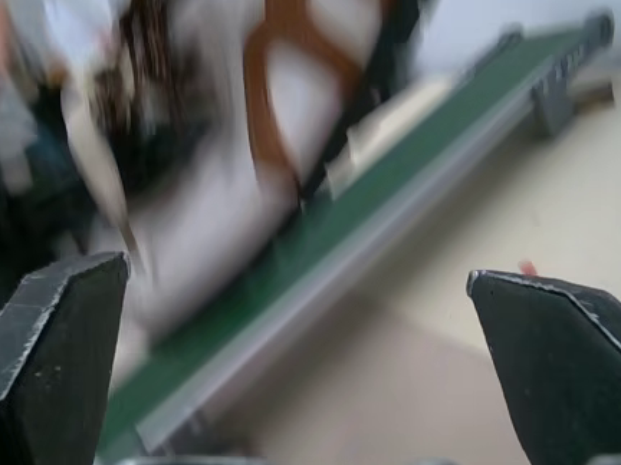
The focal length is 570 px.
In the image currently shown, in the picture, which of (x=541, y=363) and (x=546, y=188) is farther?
(x=546, y=188)

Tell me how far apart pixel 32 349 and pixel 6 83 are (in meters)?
0.18

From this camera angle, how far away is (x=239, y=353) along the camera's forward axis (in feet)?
1.29

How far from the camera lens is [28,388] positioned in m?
0.06

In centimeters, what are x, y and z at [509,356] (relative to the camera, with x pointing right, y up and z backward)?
(3.2, -2.0, -9.5)

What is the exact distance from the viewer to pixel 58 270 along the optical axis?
0.08 meters

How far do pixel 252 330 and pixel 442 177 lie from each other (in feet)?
0.67

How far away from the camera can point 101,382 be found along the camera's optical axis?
0.276 ft

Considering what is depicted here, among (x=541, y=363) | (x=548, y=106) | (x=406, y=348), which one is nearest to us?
(x=541, y=363)

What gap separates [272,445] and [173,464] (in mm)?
385

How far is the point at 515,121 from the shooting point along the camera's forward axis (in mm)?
536

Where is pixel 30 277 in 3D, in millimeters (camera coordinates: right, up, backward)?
(-38, -6, -75)

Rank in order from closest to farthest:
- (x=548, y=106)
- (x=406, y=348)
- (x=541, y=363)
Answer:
(x=541, y=363)
(x=406, y=348)
(x=548, y=106)

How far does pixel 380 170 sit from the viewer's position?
0.55 m

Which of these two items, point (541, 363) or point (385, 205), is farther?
point (385, 205)

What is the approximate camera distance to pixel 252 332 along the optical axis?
15.99 inches

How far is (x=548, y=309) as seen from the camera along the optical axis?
3.28 inches

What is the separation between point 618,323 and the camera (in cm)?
7.5

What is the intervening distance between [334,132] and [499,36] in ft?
2.05

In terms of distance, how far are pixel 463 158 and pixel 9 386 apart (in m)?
0.48

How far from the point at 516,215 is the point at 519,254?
2.15 inches

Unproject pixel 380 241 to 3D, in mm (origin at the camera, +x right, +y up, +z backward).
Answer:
(54, -7, -448)
